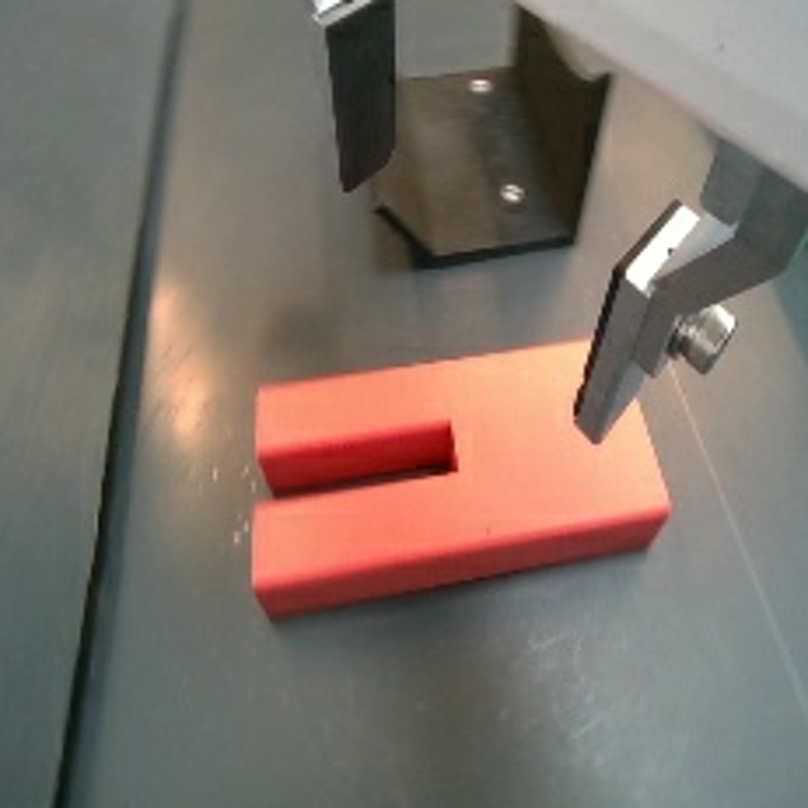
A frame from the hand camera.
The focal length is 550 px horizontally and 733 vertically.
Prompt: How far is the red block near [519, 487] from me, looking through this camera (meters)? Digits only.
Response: 0.201

